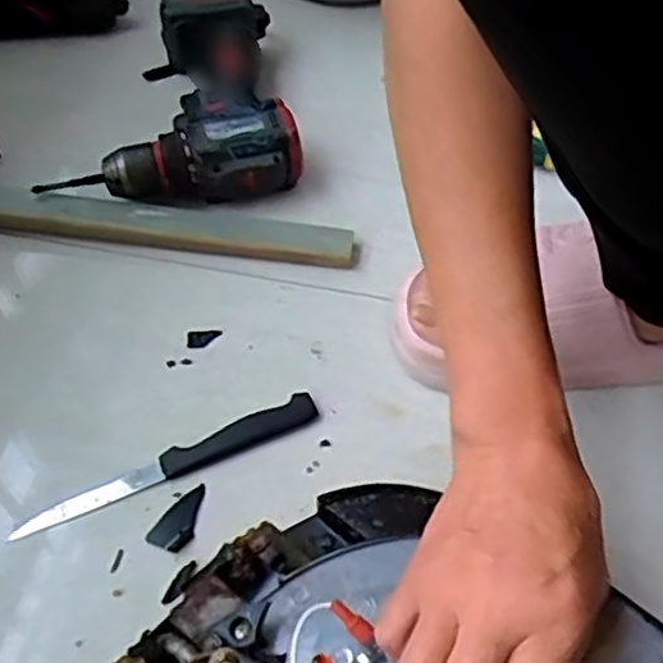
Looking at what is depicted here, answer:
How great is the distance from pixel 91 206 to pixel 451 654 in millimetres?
418

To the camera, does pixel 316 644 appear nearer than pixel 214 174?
Yes

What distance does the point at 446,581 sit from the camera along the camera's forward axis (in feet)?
1.025

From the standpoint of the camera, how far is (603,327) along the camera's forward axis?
480mm

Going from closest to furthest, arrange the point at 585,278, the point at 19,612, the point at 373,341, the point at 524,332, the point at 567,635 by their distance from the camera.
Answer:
the point at 567,635
the point at 524,332
the point at 19,612
the point at 585,278
the point at 373,341

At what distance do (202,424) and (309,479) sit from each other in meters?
0.076

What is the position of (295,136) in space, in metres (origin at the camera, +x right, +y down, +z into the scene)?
(-0.027, -0.144, 0.580)

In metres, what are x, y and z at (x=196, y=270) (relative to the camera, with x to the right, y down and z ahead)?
(-0.098, -0.044, 0.574)

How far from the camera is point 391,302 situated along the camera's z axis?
22.02 inches

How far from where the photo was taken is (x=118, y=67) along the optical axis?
2.334 ft

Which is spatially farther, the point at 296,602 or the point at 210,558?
the point at 210,558

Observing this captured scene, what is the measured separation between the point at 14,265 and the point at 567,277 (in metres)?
0.378

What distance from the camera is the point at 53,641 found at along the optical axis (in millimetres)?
424

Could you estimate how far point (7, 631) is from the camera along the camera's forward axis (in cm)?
42.5

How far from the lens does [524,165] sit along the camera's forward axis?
0.355m

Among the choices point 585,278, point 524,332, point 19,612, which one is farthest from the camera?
point 585,278

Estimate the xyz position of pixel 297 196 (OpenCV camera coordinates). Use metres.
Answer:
(-0.026, -0.104, 0.604)

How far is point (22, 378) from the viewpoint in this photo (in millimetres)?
506

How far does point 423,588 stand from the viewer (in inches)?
12.66

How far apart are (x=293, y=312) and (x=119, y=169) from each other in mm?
166

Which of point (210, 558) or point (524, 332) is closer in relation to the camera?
point (524, 332)

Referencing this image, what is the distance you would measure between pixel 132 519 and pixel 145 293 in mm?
167
